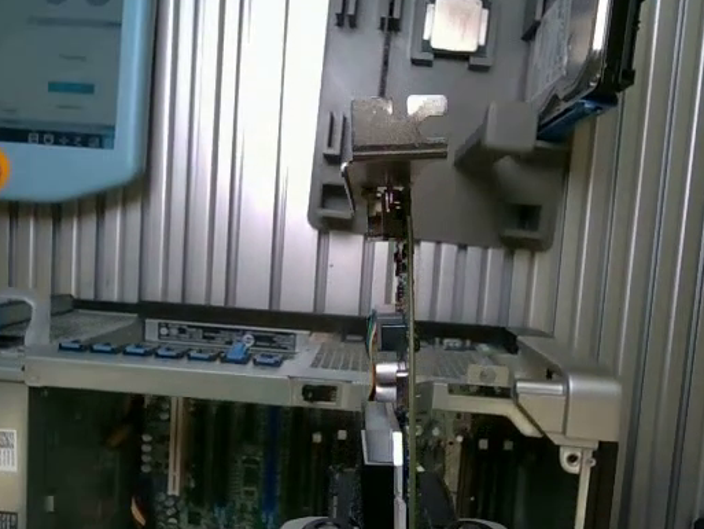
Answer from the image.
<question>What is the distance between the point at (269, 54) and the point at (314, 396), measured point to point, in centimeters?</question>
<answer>roughly 30.5 cm</answer>
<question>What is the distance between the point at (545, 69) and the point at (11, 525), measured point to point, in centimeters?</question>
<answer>roughly 46.1 cm</answer>
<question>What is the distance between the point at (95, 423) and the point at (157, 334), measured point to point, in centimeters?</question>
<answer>roughly 9.1 cm</answer>
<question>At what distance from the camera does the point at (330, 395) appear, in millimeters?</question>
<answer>Roughly 302 mm.</answer>
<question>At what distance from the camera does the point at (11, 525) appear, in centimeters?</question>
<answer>Around 31.5 cm.</answer>
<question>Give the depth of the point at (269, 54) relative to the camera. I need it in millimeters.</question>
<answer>The camera is 464 mm from the point at (269, 54).</answer>
